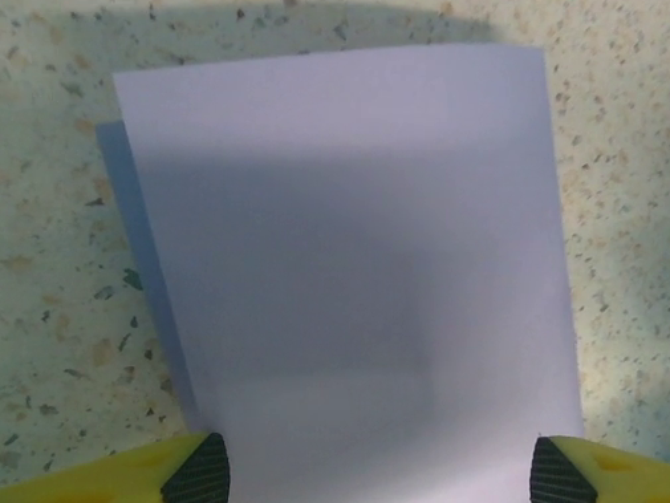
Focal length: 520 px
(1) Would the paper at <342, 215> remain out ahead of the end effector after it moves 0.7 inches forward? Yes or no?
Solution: Yes
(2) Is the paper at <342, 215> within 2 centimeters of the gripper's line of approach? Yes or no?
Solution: No
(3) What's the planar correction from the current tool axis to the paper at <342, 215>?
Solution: Left 0.3 inches and up 1.3 inches
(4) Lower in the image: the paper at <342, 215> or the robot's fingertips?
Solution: The robot's fingertips
